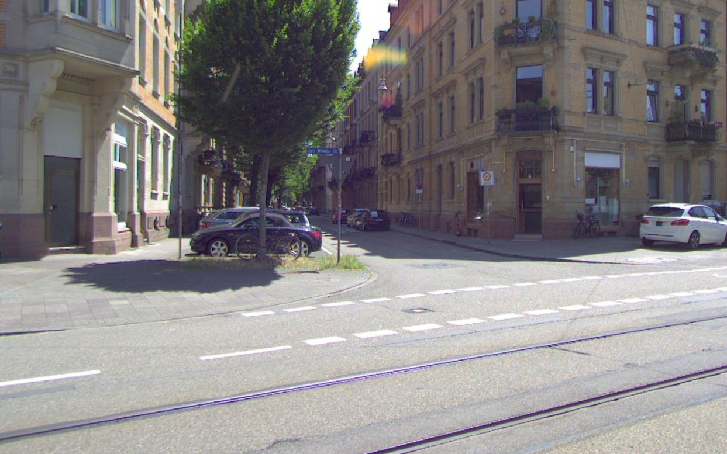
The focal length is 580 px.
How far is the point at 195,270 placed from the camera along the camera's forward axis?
461 inches

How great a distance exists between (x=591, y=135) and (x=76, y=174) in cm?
2083

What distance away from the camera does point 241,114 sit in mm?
14102

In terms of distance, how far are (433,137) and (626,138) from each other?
11517mm

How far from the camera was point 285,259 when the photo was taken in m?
13.7

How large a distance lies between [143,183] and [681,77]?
87.9 feet

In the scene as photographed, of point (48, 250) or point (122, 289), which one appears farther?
point (48, 250)

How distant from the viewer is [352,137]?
62.9 m

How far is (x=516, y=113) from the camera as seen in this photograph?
24.3m

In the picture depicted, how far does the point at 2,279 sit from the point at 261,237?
635cm

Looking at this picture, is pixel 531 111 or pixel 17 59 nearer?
pixel 17 59

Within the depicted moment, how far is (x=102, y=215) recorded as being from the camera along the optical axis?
1683cm

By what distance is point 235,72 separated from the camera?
1363 centimetres

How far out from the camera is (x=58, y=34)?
555 inches

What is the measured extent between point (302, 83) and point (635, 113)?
66.5 feet

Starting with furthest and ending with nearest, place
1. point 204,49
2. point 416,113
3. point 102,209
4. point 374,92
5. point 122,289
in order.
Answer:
1. point 374,92
2. point 416,113
3. point 102,209
4. point 204,49
5. point 122,289

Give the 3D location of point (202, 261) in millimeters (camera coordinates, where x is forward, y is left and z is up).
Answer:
(12852, 3590, -737)

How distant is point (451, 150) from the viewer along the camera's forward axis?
31940 mm

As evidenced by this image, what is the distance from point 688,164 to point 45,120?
29441 millimetres

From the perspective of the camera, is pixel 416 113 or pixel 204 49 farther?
pixel 416 113

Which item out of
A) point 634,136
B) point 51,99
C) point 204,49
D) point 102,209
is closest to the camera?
point 204,49

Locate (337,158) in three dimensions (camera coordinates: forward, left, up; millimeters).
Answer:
(14450, 657, 1659)

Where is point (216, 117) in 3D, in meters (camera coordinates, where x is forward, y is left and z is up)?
(15.94, 4.10, 2.97)
